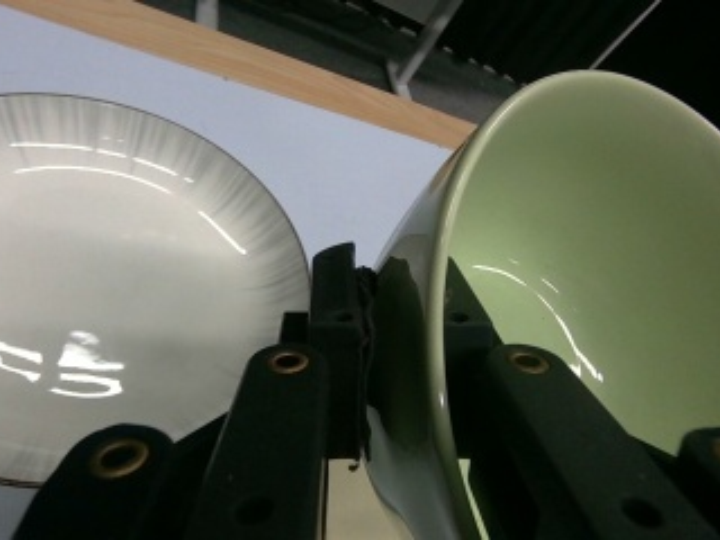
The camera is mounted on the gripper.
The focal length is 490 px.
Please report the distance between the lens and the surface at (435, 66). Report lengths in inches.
Roughly 87.3 in.
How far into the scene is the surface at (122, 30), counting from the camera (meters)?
Roughly 0.351 m.
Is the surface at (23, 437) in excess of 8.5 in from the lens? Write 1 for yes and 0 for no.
0
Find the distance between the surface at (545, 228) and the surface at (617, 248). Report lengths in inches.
Roughly 1.1 in.
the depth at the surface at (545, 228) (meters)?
Roughly 0.177 m.
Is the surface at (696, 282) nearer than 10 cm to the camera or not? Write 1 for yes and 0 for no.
0
